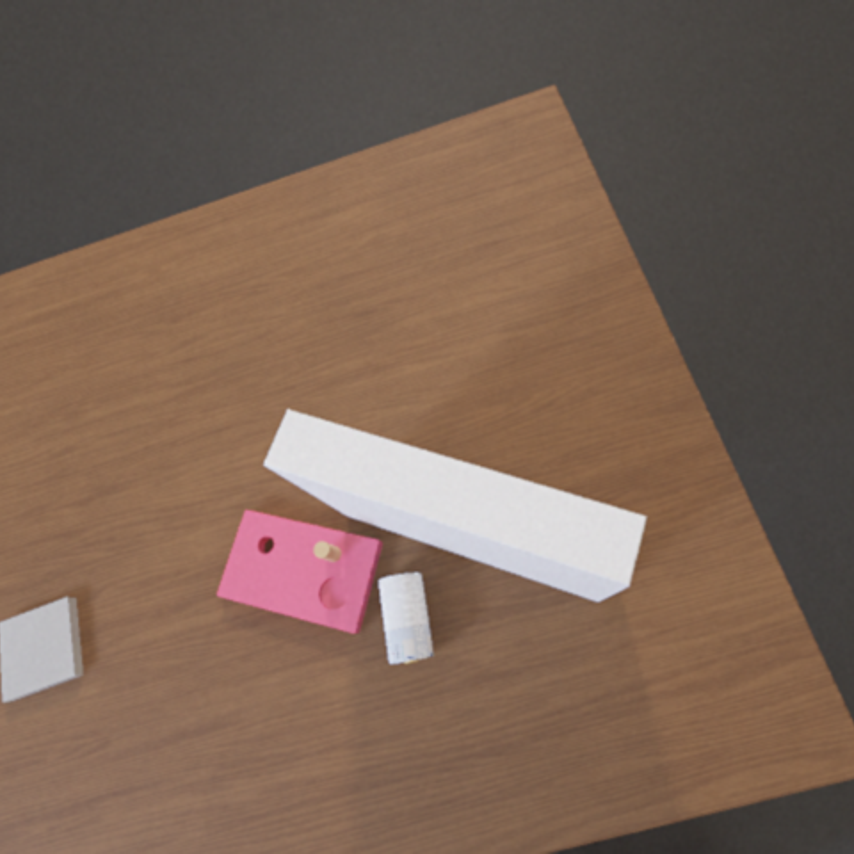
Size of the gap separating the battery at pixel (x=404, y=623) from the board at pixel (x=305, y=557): 1.1 cm
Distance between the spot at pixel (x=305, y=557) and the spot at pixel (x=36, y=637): 24.6 cm
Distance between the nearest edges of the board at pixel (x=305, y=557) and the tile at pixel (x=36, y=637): 13.4 cm
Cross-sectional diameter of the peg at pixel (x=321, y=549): 1.2 cm
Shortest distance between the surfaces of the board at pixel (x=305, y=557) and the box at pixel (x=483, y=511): 1.1 cm
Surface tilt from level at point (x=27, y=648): 0°
